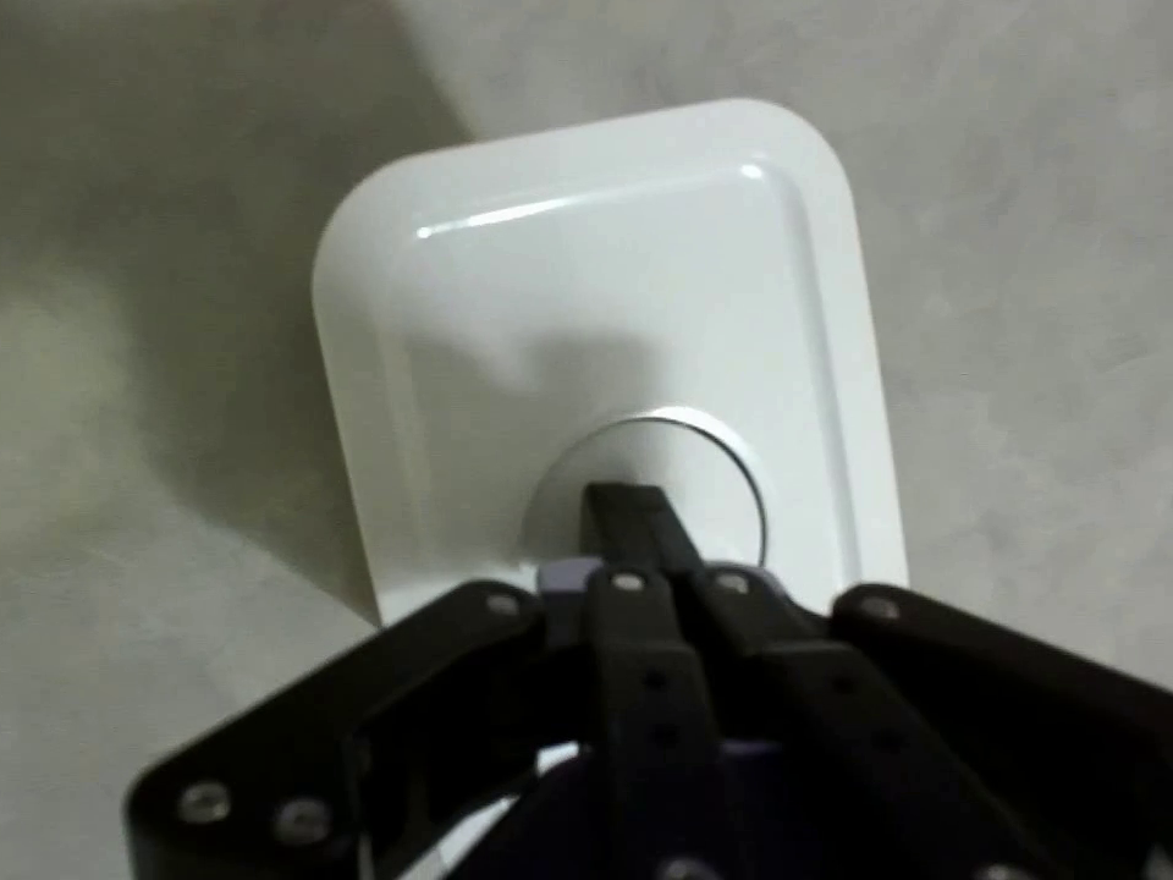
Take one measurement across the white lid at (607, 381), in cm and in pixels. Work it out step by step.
Physical size ≈ 10.3 cm
Edges: (338, 424), (875, 340)
Size in the image = sqrt((875 - 338)^2 + (424 - 340)^2) = 544 px
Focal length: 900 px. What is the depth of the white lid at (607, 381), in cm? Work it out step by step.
Depth = focal length * physical size / size in the image = 900 * 10.3 / 544 = 17.0 cm
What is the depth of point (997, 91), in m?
0.352
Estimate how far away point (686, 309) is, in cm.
16.6
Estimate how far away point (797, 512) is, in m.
0.175
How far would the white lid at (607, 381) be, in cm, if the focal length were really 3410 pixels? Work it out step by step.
Depth = focal length * physical size / size in the image = 3410 * 10.3 / 544 = 64.6 cm
